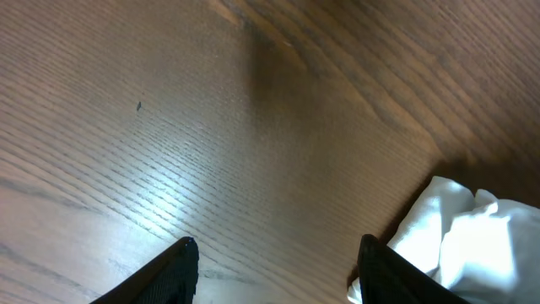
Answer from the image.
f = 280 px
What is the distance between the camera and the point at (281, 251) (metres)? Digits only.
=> 0.247
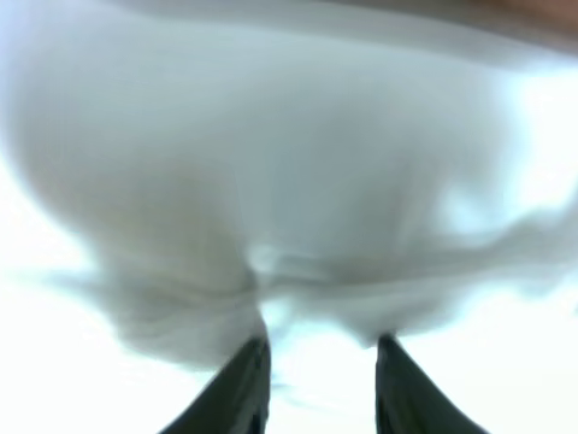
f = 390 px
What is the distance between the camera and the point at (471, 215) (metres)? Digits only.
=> 0.099
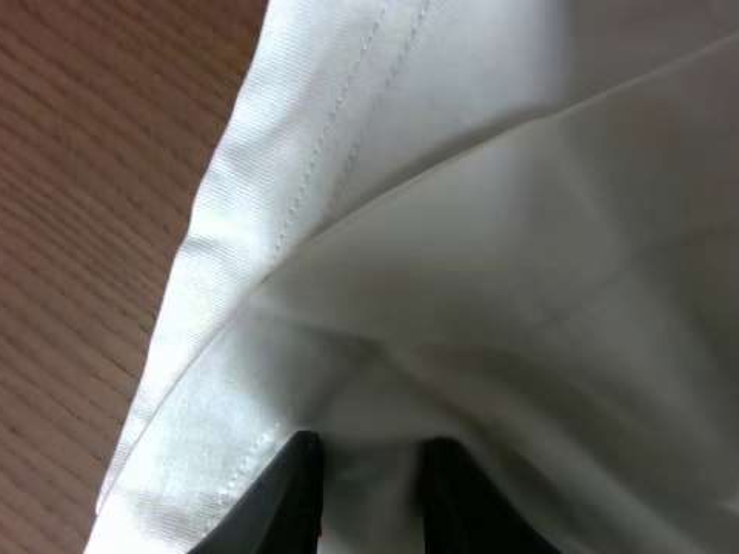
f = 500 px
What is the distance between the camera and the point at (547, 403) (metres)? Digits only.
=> 0.091
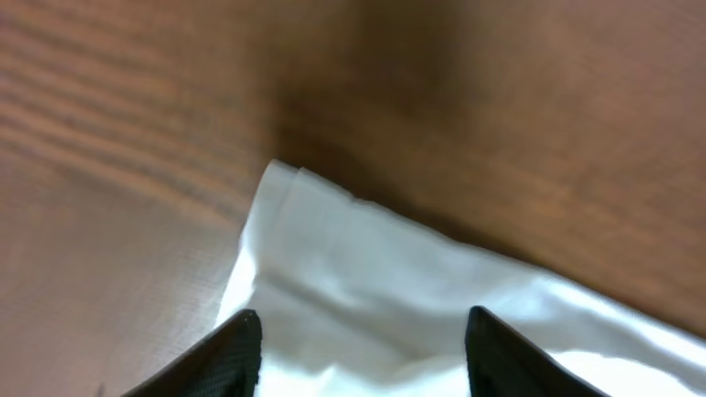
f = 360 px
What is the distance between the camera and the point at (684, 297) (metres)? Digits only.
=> 0.199
